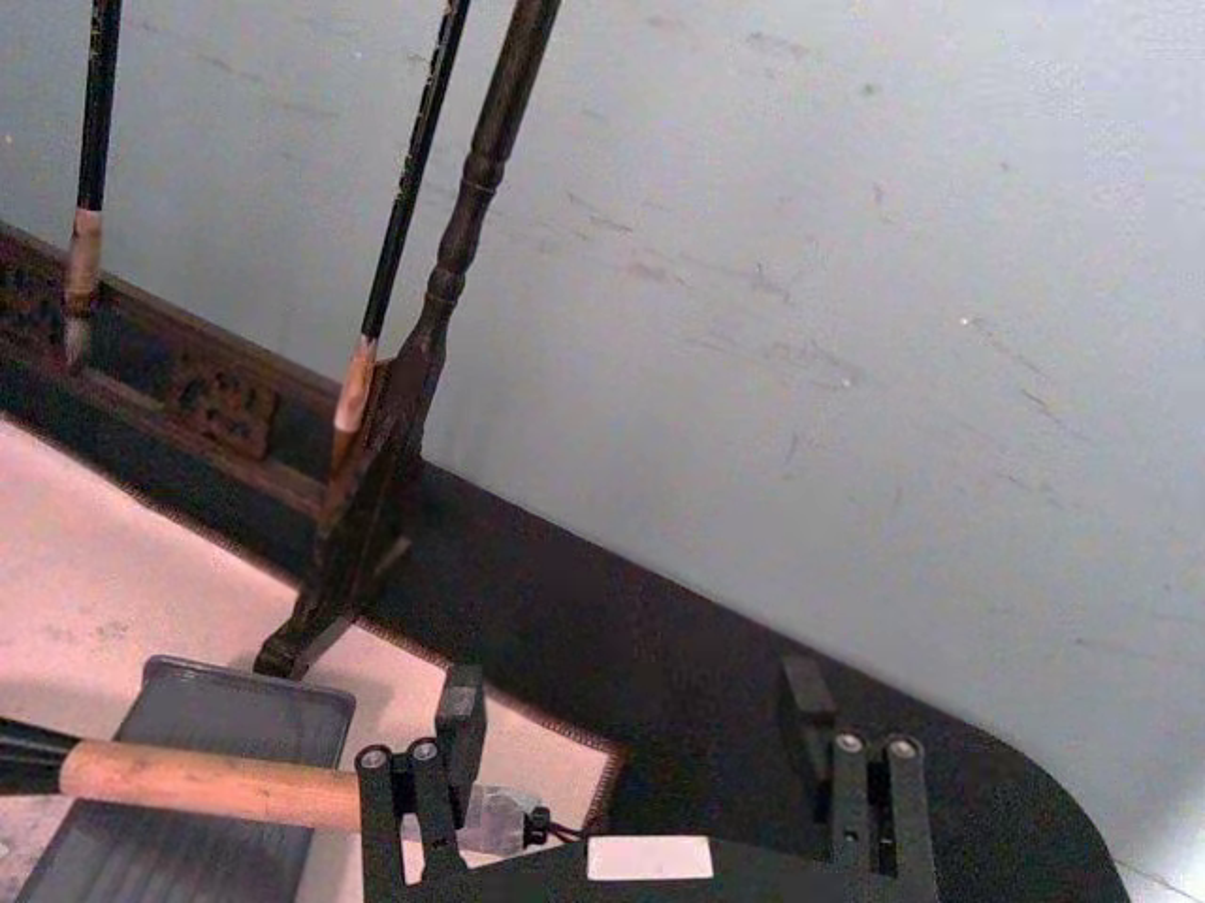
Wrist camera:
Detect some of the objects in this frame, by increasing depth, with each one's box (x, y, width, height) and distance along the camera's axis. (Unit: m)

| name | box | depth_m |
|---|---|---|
| gray plastic tray | [17, 657, 339, 246] | 0.176 |
| wooden handle brush | [0, 719, 360, 113] | 0.179 |
| wooden handle brush | [331, 0, 140, 472] | 0.269 |
| wooden handle brush | [64, 0, 56, 371] | 0.284 |
| dark wooden brush stand | [254, 0, 305, 677] | 0.288 |
| beige felt mat | [0, 420, 619, 483] | 0.300 |

